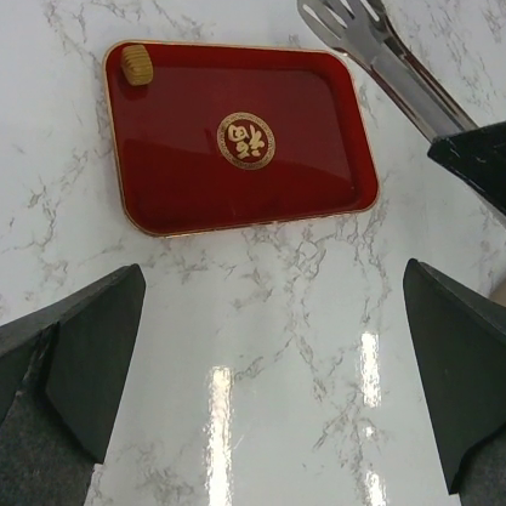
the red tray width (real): 16.4 cm
